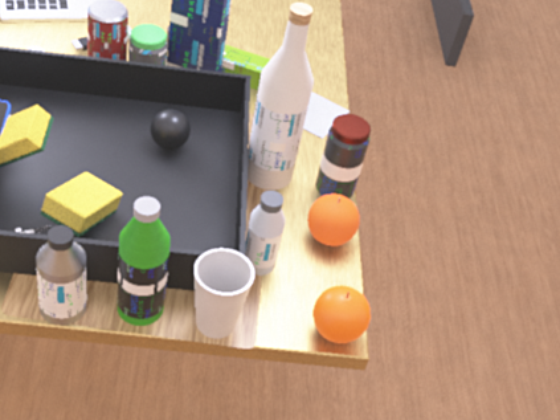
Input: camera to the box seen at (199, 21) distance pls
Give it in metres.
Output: 1.39 meters
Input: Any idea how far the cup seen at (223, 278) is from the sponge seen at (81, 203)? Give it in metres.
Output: 0.22 meters
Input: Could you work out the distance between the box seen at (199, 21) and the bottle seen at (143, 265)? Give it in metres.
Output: 0.53 meters
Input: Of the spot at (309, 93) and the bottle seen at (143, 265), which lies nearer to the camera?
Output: the bottle seen at (143, 265)
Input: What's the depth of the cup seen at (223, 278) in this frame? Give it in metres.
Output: 1.11 meters
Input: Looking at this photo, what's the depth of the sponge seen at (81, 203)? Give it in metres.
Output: 1.16 meters
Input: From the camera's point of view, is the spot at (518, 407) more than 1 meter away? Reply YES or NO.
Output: YES
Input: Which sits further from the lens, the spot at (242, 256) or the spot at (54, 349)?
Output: the spot at (54, 349)
